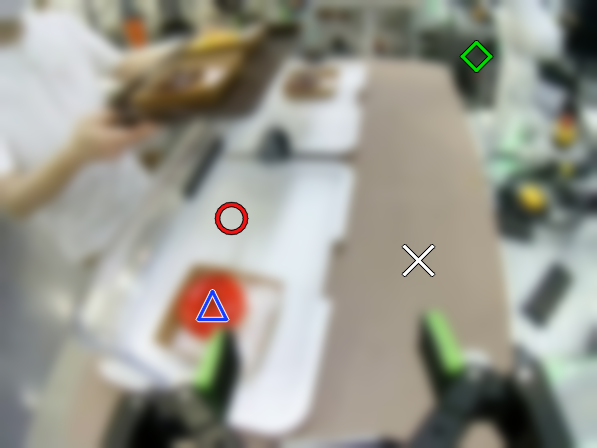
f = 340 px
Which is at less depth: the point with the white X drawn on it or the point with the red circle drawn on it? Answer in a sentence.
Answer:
Comparing how far the point with the white X drawn on it and the point with the red circle drawn on it are from the camera, the nearer is the point with the white X drawn on it.
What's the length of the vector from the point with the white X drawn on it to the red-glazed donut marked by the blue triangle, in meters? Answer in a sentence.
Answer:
Measured in 3D, the distance from the point with the white X drawn on it to the red-glazed donut marked by the blue triangle is 0.298 metres.
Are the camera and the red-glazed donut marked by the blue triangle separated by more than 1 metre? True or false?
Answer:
false
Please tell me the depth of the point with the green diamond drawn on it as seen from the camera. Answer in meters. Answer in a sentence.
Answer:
The estimated depth of the point with the green diamond drawn on it from the camera is 2.281 metres.
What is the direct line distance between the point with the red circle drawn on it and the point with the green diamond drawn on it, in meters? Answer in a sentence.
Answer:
From the point with the red circle drawn on it to the point with the green diamond drawn on it it is 2.727 metres.
